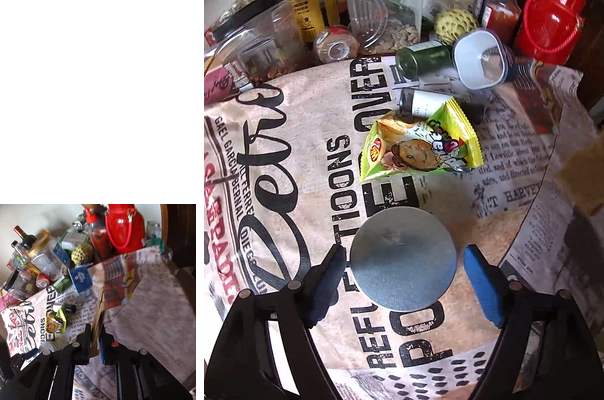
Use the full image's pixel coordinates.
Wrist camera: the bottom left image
Next, the distance between the spot at pixel (66,290) and the red jug at (124,229).
Roughly 23.9 cm in a straight line.

What's the z-distance of the spot at pixel (95,296) from the camera?
Looks like 23.3 cm.

is the spot at pixel (110,249) behind the red jug at (124,229) depth-wise
yes

the depth at the spot at pixel (66,290)?
Roughly 27.8 cm.

Given the spot at pixel (57,273) and the spot at pixel (143,277), return the one farther from the camera.
That would be the spot at pixel (57,273).

Can you tell how far the spot at pixel (49,339) is from the camera?
22.8 cm.

How far from the spot at pixel (57,273) is the spot at pixel (49,339)?
Looks like 22.3 cm.

